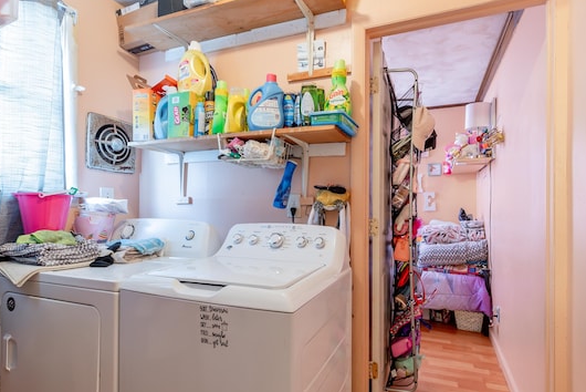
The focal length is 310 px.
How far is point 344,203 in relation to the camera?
5.06 feet

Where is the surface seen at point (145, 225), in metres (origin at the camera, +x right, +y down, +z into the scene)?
(-0.85, 0.17, 1.84)

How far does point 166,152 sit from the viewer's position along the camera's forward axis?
200 centimetres

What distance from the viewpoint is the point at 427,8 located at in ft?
4.79

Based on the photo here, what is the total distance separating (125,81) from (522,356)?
10.00ft

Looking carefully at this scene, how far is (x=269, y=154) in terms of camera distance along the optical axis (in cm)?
146

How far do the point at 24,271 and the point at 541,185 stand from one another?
232 centimetres

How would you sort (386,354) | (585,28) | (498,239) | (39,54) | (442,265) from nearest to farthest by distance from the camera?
(585,28)
(39,54)
(386,354)
(498,239)
(442,265)

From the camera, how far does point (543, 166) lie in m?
1.49

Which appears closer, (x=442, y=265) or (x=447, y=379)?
(x=447, y=379)

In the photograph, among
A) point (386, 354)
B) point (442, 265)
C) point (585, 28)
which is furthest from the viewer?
point (442, 265)

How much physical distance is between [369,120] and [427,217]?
330cm

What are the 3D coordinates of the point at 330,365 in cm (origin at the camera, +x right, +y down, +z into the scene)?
(14, 63, 114)

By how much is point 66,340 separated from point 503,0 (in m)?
2.20

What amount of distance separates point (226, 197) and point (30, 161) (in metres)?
0.96

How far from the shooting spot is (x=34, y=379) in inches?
47.9

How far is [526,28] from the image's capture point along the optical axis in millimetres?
1916

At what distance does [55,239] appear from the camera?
1444 mm

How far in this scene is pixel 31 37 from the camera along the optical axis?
161 cm

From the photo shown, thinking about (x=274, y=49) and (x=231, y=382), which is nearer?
(x=231, y=382)

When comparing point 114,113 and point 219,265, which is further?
point 114,113

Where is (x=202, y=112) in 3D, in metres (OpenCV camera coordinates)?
(-0.46, -0.43, 1.66)

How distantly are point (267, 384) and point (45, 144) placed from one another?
1.63 metres
